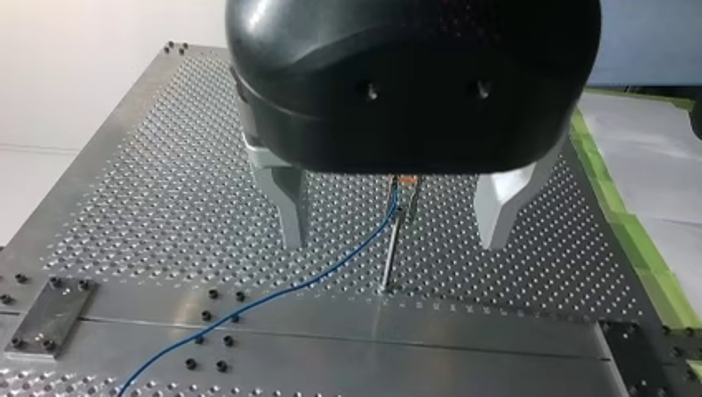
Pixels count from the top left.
Prompt: What's the depth to the surface at (533, 283)?
Response: 633 mm

Prompt: how far is the surface at (533, 283) from the thin post @ (389, 257) in real life
Response: 199 mm

Prompt: camera to the surface at (320, 260) distance pls
Response: 628 mm

